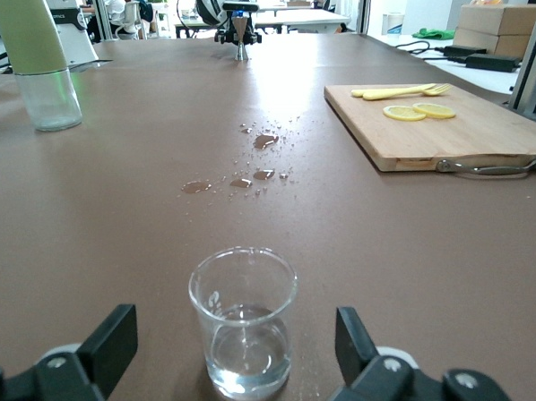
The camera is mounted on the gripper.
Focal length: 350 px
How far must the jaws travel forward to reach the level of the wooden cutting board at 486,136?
approximately 0.259 metres
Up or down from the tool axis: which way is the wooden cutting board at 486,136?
up
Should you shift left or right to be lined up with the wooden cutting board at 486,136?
right
